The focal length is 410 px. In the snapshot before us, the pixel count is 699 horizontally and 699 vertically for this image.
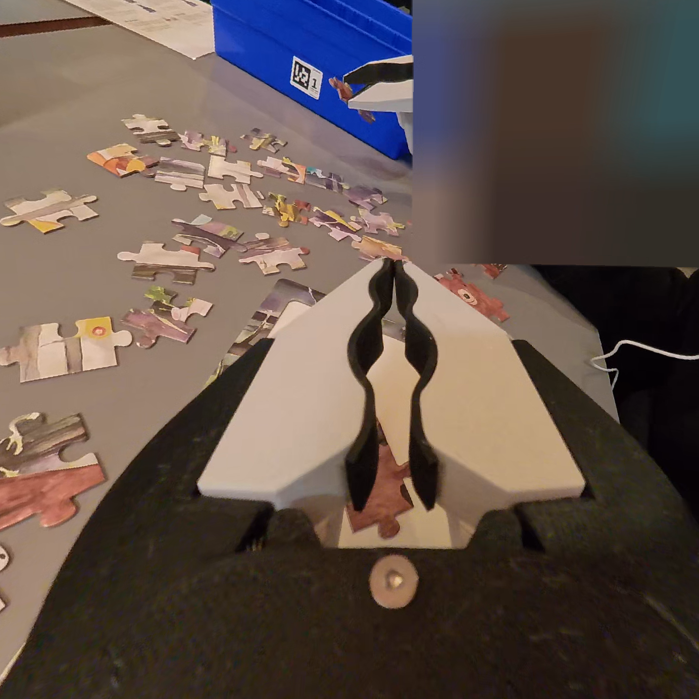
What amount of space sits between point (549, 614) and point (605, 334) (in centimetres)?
35.2

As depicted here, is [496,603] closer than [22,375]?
Yes

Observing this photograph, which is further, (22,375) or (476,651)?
(22,375)

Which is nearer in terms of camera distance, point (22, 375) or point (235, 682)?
point (235, 682)

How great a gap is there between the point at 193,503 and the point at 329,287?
221 millimetres

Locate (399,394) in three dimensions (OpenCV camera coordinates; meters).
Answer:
(0.031, 0.024, 0.237)

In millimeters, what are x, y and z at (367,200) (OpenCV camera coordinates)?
(19, -140, 363)

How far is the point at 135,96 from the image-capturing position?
367mm

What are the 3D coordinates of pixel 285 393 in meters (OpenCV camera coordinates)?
(-0.012, 0.008, 0.085)

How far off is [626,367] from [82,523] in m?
0.36

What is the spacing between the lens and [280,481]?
7.0 centimetres

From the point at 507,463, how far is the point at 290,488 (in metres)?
0.04

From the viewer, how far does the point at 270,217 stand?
1.020 ft

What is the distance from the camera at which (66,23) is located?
1.378 feet

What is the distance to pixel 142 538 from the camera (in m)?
0.07

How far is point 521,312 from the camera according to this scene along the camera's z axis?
12.53 inches

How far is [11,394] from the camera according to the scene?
19.0cm

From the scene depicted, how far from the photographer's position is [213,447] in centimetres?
7.7

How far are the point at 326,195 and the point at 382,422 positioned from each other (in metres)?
0.22

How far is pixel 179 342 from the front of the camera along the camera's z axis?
0.22 m

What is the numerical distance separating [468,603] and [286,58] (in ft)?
1.72
